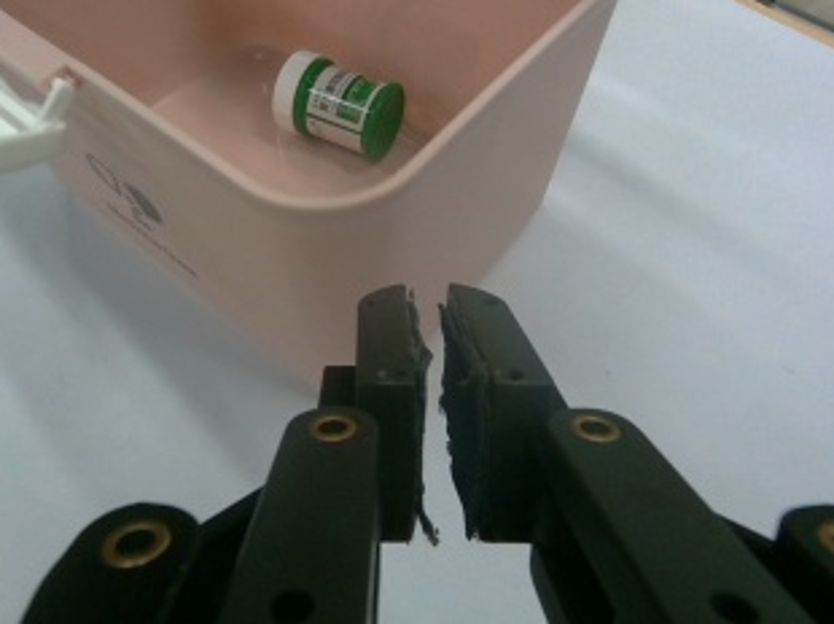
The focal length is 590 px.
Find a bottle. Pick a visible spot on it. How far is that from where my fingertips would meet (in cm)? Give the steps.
Where the fingertips would meet: at (424, 334), depth ≈ 11.2 cm
Bottle: at (337, 106), depth ≈ 28.3 cm
Forward = object depth - fingertip depth = 28.3 - 11.2 = 17.1 cm
Right of the fingertips ≈ -2.8 cm
Down from the fingertips ≈ -10.0 cm
Total distance = sqrt(forward^2 + right^2 + down^2) = sqrt(17.1^2 + (-2.8)^2 + (-10.0)^2) = 20.0 cm
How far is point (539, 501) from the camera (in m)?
0.077
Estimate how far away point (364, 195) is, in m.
0.127
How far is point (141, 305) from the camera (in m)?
0.262
